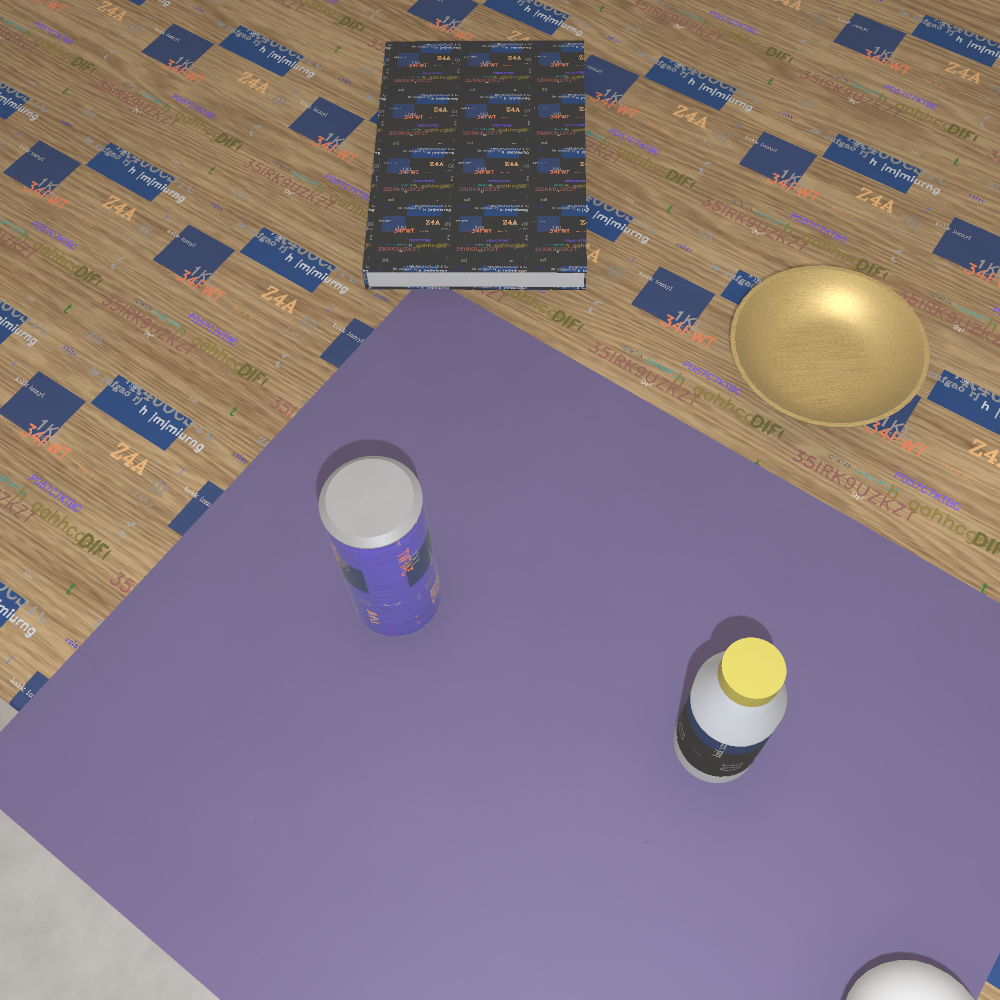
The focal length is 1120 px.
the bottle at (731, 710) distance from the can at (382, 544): 18.8cm
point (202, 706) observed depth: 65.8cm
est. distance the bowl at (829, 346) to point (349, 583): 36.8cm
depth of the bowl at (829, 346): 75.8cm
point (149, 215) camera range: 83.4cm
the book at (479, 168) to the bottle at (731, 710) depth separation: 28.1cm
